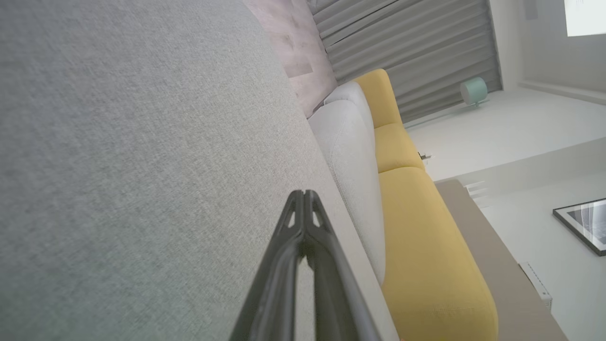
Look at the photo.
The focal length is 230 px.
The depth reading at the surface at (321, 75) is 2.45 metres.
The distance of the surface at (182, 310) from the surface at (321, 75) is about 2.63 metres.
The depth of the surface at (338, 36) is 3.05 metres.
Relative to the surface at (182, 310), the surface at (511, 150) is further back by 1.60 metres.
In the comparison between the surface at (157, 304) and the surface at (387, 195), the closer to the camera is the surface at (157, 304).
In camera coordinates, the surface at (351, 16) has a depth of 2.91 metres.
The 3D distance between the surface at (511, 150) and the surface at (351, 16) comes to 2.45 metres.
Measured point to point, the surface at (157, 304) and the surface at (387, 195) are 1.39 metres apart.
